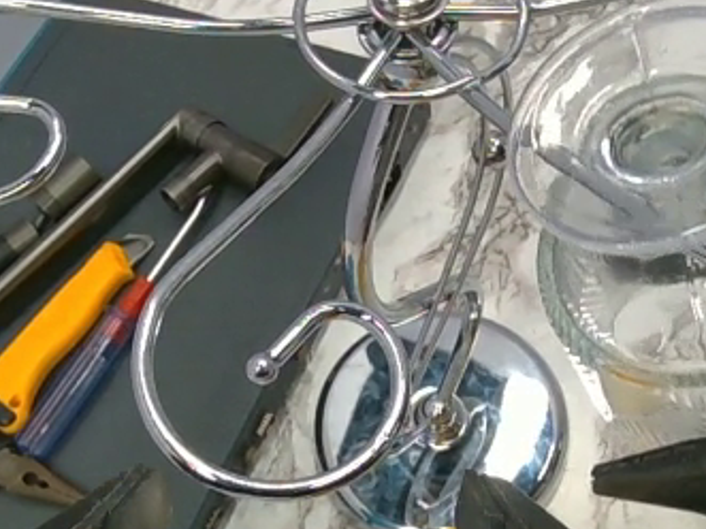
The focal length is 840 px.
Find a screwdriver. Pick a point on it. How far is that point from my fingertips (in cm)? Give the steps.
Where the fingertips would meet: at (310, 494), depth: about 14.9 cm
Screwdriver: at (88, 367), depth: about 47.8 cm
Forward = object depth - fingertip depth = 47.8 - 14.9 = 32.9 cm
Right of the fingertips: about -14.2 cm
Down from the fingertips: about -3.0 cm
Distance = sqrt(forward^2 + right^2 + down^2) = sqrt(32.9^2 + (-14.2)^2 + (-3.0)^2) = 36.0 cm
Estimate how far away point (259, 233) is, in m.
0.514
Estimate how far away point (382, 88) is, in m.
0.201
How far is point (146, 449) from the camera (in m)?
0.472
